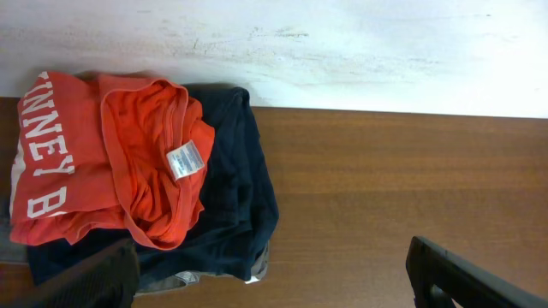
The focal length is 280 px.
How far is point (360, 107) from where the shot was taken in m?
0.50

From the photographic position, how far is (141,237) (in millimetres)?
285

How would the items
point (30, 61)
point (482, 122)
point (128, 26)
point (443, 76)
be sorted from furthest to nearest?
1. point (482, 122)
2. point (443, 76)
3. point (30, 61)
4. point (128, 26)

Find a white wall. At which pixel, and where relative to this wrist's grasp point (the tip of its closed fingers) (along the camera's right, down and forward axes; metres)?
[343, 51], offset (0.088, -0.164, 0.255)

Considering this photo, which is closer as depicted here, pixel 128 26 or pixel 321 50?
pixel 128 26

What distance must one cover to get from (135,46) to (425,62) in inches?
14.68

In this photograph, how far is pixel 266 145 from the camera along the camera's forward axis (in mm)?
451

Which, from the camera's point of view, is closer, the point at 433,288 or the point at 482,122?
the point at 433,288

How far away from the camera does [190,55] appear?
337 millimetres

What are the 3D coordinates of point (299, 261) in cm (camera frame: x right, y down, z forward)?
(3.5, 15.4, 40.0)

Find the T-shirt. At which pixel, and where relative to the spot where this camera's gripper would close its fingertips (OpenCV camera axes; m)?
[112,162], offset (-0.169, -0.025, 0.193)

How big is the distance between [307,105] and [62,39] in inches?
13.42

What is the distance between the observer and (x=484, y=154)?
0.53m

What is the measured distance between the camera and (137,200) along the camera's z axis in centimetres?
28.7

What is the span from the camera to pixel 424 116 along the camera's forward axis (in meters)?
0.53

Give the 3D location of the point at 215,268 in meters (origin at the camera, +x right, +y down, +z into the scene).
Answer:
(-0.069, 0.132, 0.323)

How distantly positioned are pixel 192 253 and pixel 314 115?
0.30 meters

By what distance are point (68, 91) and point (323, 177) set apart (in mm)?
357

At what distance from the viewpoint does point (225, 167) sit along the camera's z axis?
35.2 centimetres
